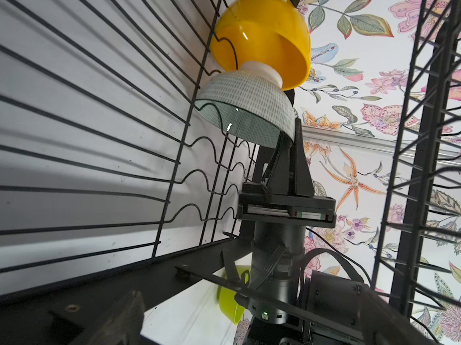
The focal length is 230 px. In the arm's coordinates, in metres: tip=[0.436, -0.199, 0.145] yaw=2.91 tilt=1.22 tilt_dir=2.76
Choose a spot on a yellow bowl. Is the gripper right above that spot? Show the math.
Yellow bowl: pixel (262, 23)
Going straight down, the gripper lands at: (41, 227)
Error right in the picture ≈ 0.187 m
Error up in the picture ≈ 0.088 m
Picture right, in the arm's axes = (cos(yaw), sin(yaw)) = (cos(2.91), sin(2.91)) = (-0.973, 0.230)
Picture up, in the arm's axes = (-sin(yaw), cos(yaw)) = (-0.230, -0.973)
Move = error right × picture right + error up × picture up = 0.187 × (-0.973, 0.230) + 0.088 × (-0.230, -0.973) = (-0.202, -0.043) m
Target = tip + move = (0.436, -0.199) + (-0.202, -0.043) = (0.234, -0.242) m
Distance to move = √((-0.202)² + (-0.043)²) = 0.207 m
Lined up (within 0.02 m)? 0.207 ≥ 0.02, so no
